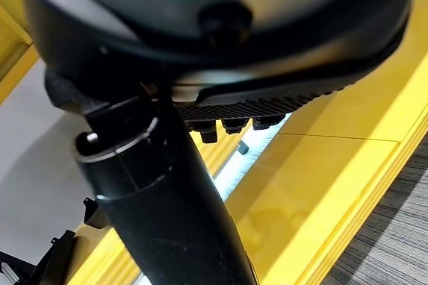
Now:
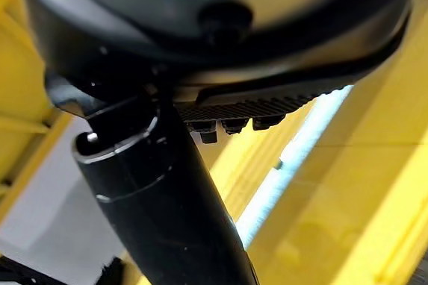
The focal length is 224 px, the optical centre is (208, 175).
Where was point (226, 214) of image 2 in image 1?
on the gripper
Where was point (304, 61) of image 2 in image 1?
on the gripper
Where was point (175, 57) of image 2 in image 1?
on the gripper
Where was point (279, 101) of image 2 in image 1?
on the gripper
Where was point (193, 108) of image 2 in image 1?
on the gripper
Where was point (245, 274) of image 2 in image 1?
on the gripper
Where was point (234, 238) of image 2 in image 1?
on the gripper
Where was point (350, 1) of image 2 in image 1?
on the gripper
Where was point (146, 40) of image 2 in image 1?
on the gripper
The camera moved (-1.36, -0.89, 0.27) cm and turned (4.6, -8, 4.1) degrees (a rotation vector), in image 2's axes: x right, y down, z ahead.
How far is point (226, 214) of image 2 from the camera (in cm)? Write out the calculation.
In image 1: it moves with the camera, so can't triangulate
Depth ≈ 7.4 cm
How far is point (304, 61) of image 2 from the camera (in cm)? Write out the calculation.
In image 1: it moves with the camera, so can't triangulate
Depth ≈ 5.1 cm
